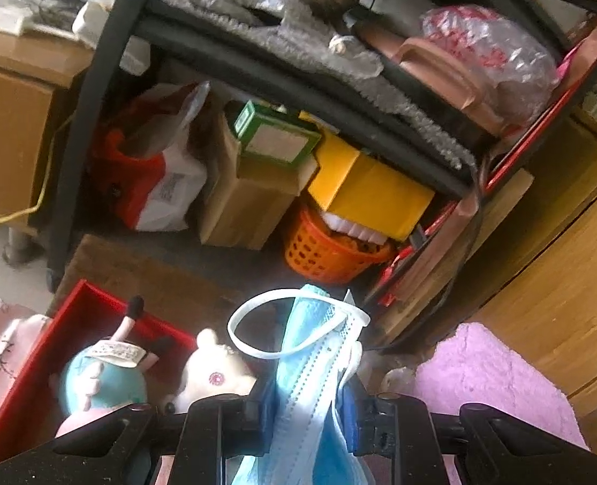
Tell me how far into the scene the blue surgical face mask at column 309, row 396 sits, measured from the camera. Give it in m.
0.122 meters
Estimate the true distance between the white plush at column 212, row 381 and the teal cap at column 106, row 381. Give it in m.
0.080 meters
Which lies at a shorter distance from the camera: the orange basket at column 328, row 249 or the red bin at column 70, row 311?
the red bin
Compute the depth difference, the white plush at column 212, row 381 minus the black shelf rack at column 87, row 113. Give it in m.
-0.163 meters
